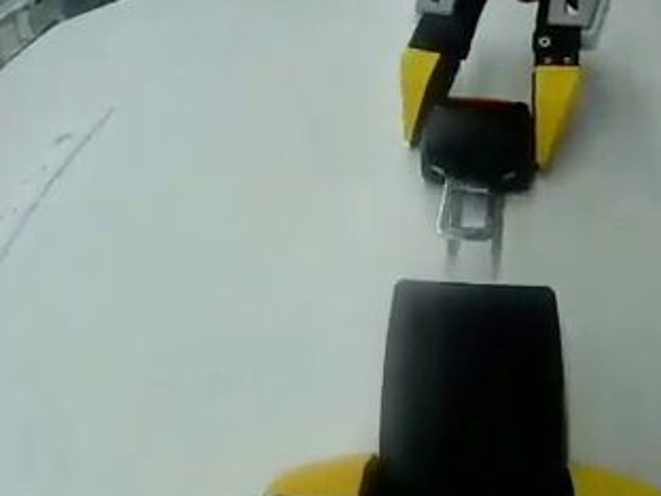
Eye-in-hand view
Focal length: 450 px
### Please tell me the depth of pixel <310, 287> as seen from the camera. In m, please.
0.176 meters

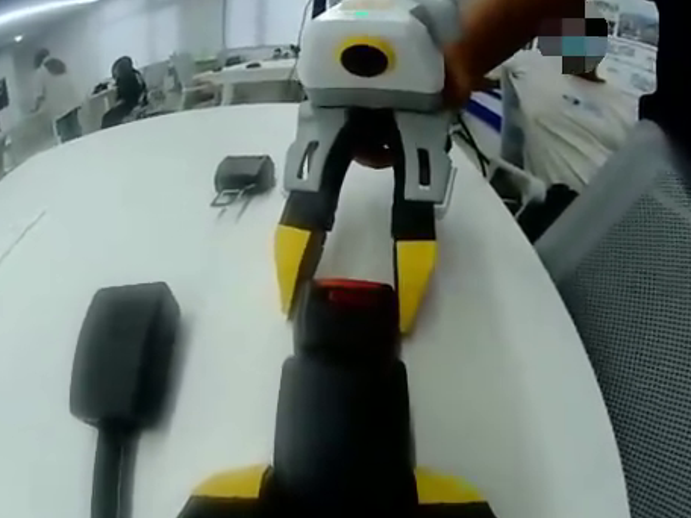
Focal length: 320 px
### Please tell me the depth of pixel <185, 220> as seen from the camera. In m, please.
0.249 meters

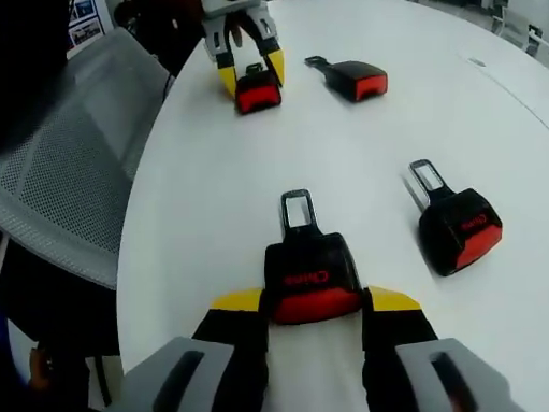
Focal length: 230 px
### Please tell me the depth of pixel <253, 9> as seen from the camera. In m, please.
0.219 meters

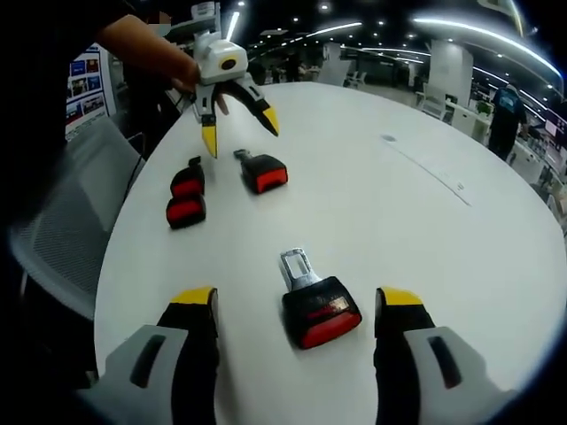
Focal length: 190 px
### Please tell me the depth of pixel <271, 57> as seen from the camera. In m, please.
4.082 meters

